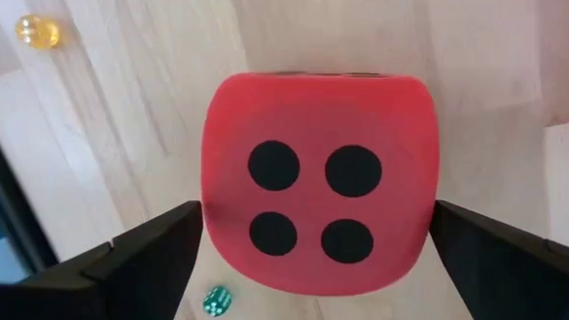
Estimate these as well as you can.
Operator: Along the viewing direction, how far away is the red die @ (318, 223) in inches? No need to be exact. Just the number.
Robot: 4
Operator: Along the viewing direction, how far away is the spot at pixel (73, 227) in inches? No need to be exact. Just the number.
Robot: 9
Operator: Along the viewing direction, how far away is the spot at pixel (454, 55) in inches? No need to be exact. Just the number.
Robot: 6
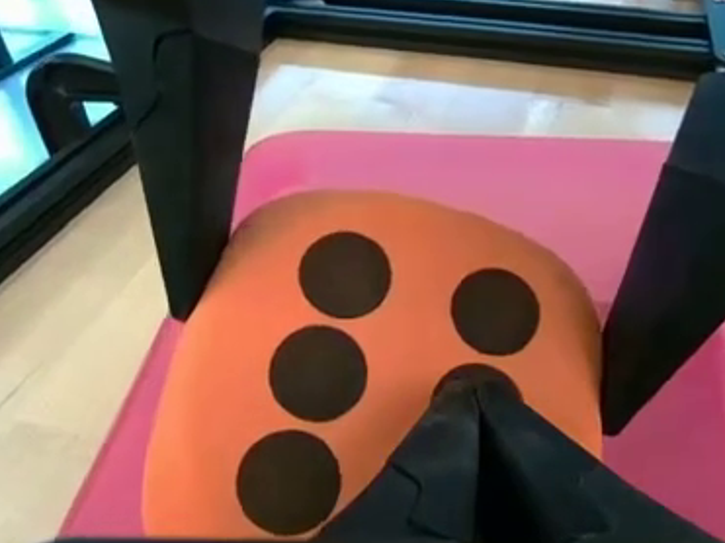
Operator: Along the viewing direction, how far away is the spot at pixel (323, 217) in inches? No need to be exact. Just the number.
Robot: 5
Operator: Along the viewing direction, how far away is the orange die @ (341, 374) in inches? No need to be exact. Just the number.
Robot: 4
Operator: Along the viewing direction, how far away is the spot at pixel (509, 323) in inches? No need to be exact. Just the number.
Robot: 4
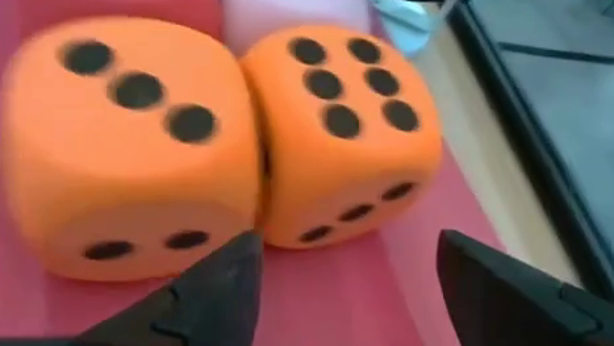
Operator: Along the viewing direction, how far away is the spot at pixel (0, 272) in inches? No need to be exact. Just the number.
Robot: 7
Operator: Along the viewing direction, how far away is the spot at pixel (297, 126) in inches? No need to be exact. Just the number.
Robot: 6
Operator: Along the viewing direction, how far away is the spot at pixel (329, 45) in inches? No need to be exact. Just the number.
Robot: 7
